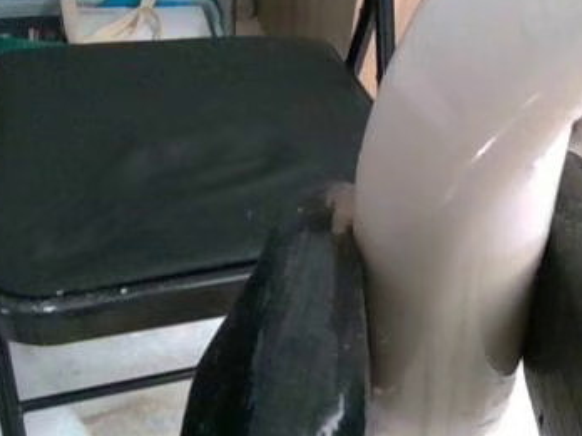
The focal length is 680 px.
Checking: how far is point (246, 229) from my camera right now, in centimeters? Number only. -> 52.2
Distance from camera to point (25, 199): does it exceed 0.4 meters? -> Yes.
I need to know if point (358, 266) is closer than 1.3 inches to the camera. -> No.
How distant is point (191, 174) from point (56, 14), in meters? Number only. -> 0.647
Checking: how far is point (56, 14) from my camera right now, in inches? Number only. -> 42.8
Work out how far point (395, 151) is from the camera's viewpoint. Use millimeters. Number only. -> 65
